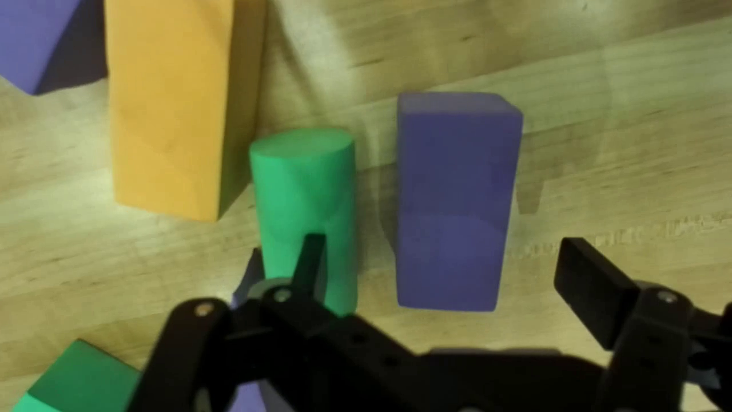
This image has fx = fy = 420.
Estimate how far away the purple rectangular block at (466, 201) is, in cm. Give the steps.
True size ≈ 3.6 cm
Endpoints: (397, 200), (511, 202)
Apparent size = sqrt((511 - 397)^2 + (202 - 200)^2) = 114 px
Distance from the camera = focal length * true size / apparent size = 420 * 3.6 / 114 = 13.3 cm
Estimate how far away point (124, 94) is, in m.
0.13
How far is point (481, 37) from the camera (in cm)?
15.4
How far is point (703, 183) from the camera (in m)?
0.17
